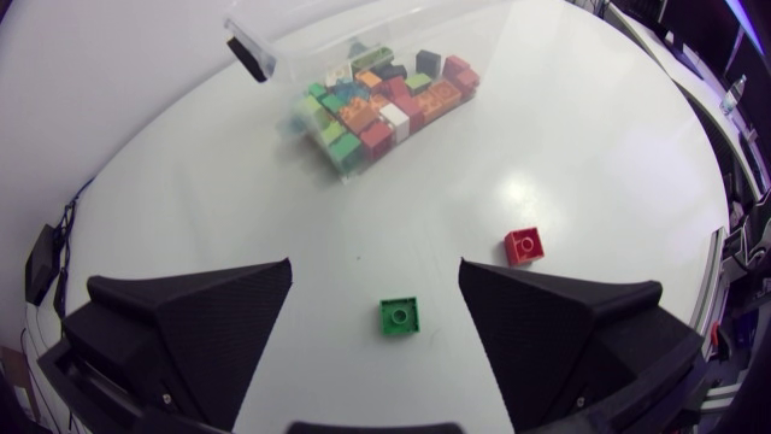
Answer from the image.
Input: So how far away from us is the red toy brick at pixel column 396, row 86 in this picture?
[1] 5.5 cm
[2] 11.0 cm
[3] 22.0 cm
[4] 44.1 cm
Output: [3]
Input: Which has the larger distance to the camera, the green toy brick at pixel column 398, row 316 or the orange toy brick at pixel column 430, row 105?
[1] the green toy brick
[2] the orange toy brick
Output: [2]
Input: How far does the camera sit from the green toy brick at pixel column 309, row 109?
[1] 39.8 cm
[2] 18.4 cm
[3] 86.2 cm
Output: [2]
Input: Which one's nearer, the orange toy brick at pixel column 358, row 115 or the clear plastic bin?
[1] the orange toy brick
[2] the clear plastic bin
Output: [2]
